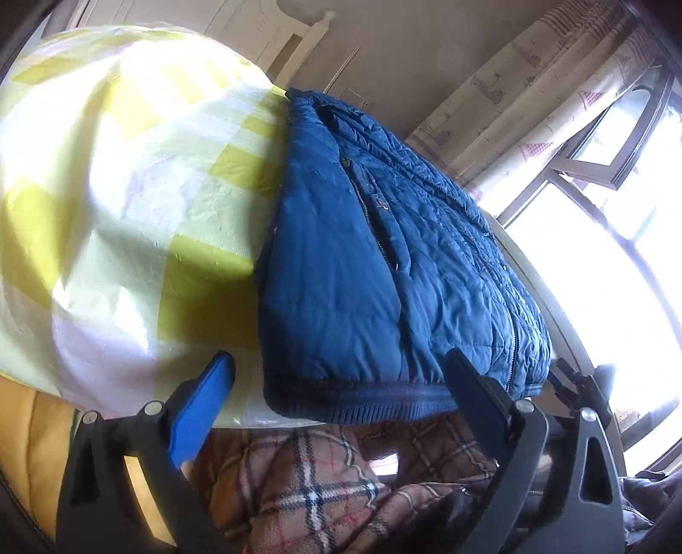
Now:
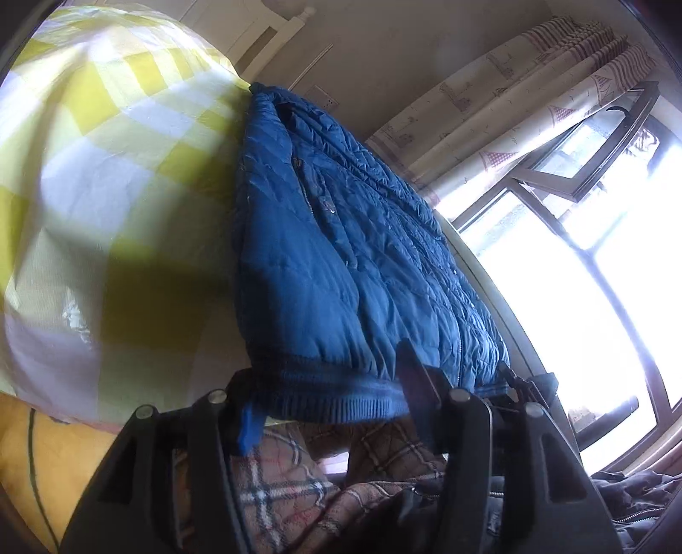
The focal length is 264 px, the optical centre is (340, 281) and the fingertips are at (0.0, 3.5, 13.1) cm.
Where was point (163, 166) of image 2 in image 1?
[215, 168]
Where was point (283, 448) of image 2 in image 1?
[336, 449]
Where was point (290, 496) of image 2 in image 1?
[342, 497]
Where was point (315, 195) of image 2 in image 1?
[367, 193]
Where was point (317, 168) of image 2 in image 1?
[365, 167]
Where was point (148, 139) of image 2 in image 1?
[196, 143]
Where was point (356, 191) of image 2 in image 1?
[405, 189]
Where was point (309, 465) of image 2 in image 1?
[361, 467]
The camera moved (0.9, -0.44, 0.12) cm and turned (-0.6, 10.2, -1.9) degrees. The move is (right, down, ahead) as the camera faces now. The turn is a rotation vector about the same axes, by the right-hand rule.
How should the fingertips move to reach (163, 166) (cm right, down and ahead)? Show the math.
Same point in image 1: (215, 168)
Lens distortion: too large to triangulate
Depth ≈ 12.2 cm
Right of the camera ≈ -10.8 cm
Down from the camera ≈ -6.9 cm
Offset = (right, down, depth) − fingertips = (-10.8, -6.9, 12.2) − (0.0, 3.5, 13.1) = (-10.8, -10.4, -0.9) cm
Would the fingertips close on that exact spot? no
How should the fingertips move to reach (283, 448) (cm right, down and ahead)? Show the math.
Same point in image 1: (336, 449)
Lens distortion: too large to triangulate
Depth ≈ 23.0 cm
Right of the camera ≈ -5.9 cm
Down from the camera ≈ 17.4 cm
Offset = (right, down, depth) − fingertips = (-5.9, 17.4, 23.0) − (0.0, 3.5, 13.1) = (-5.9, 13.9, 9.9) cm
Would the fingertips close on that exact spot? no
